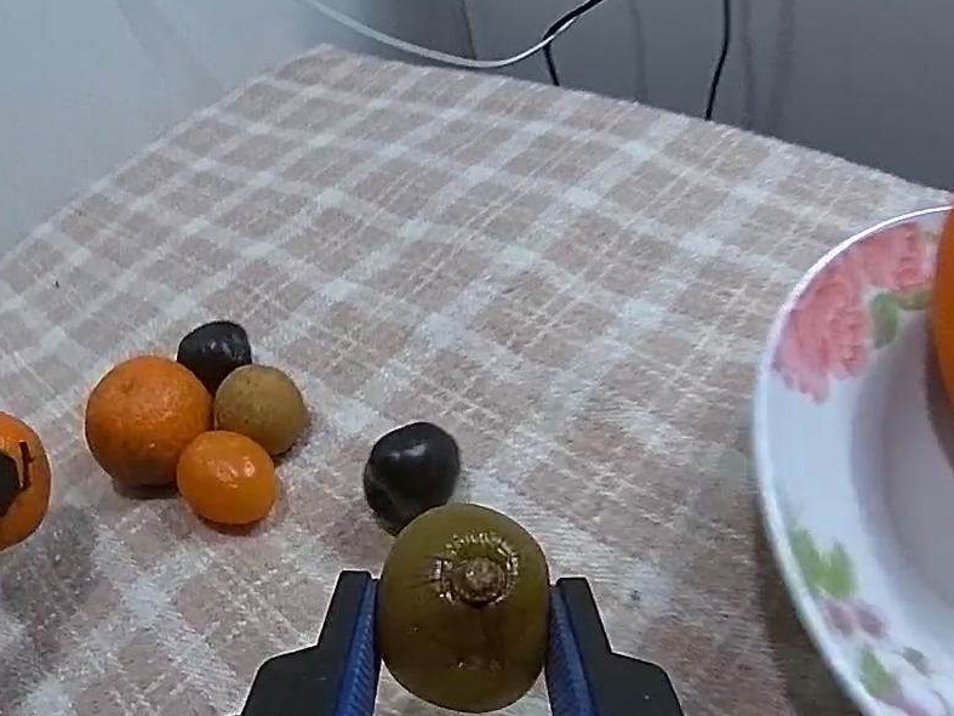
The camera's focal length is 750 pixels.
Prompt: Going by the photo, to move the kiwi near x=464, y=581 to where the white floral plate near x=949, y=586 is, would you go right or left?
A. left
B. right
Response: B. right

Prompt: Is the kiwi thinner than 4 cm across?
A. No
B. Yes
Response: B. Yes

